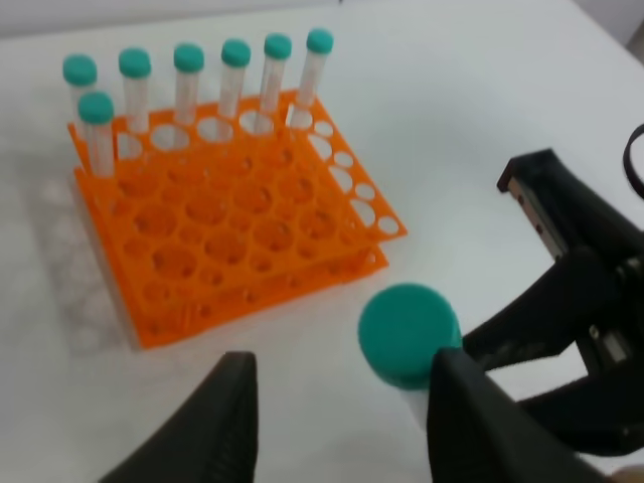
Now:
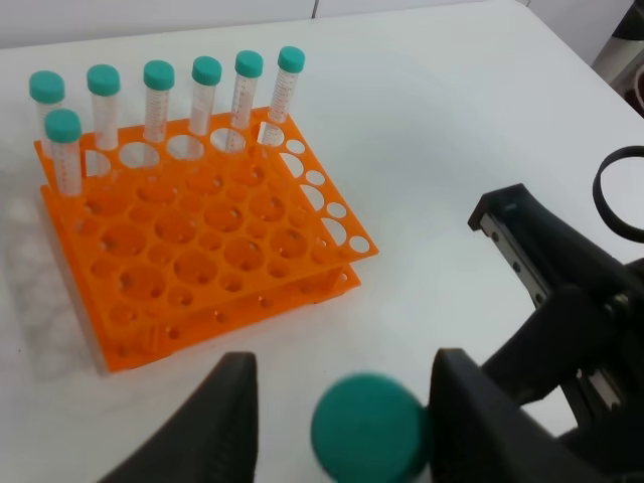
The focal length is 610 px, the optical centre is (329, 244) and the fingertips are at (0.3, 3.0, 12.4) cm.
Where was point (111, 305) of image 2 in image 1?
[143, 283]
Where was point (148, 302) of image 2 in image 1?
[180, 281]
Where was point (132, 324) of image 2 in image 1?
[164, 302]
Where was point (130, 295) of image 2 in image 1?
[162, 274]
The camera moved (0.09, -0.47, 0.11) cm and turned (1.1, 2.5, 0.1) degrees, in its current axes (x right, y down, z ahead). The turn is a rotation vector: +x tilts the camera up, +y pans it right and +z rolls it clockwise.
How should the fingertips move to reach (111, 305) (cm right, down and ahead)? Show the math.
In image 1: (143, 283)
Lens distortion: small
Without the rotation = (143, 283) rotated by (-1.1, -2.5, -0.1) degrees = (113, 296)
Shift in y = 296 − 305 = -9 px, too small to triangulate
Estimated depth ≈ 35.7 cm
Right of the camera ≈ -12.6 cm
Down from the camera ≈ 3.6 cm
Offset = (right, down, depth) − fingertips = (-12.6, 3.6, 35.7) − (0.3, 3.0, 12.4) = (-12.9, 0.6, 23.3) cm
Between the fingers? no
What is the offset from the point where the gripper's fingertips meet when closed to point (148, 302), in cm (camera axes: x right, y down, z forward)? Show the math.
In image 1: (180, 281)
Lens distortion: small
Without the rotation = (180, 281) rotated by (-1.1, -2.5, -0.1) degrees = (151, 294)
Shift in y = 294 − 302 = -8 px, too small to triangulate
Estimated depth ≈ 36.7 cm
Right of the camera = (x − centre x) × depth / focal length = (148 − 329) × 36.7 / 610 = -10.9 cm
Down from the camera = (y − centre y) × depth / focal length = (302 − 244) × 36.7 / 610 = 3.5 cm
Offset = (right, down, depth) − fingertips = (-10.9, 3.5, 36.7) − (0.3, 3.0, 12.4) = (-11.2, 0.5, 24.3) cm
Between the fingers? no
